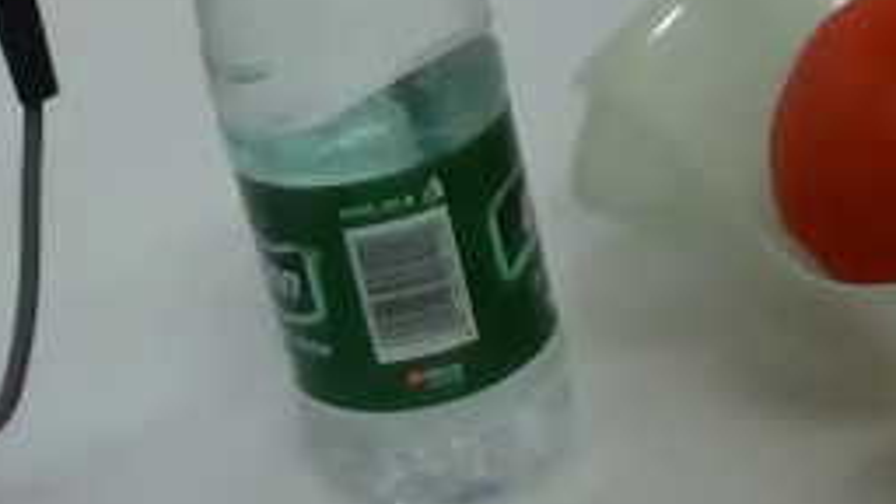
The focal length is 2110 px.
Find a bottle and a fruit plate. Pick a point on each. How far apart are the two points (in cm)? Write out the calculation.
Bottle: pixel (351, 57), depth ≈ 40.8 cm
Fruit plate: pixel (680, 92), depth ≈ 52.1 cm
Difference in the image plane ≈ 8.5 cm
Depth difference = 52.1 − 40.8 = 11.3 cm
Straight-line distance = √(difference in the image plane² + depth difference²) = √(8.5² + 11.3²) = 14.1 cm
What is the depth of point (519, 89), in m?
0.654
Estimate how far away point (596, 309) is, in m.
0.516
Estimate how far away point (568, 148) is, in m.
0.607
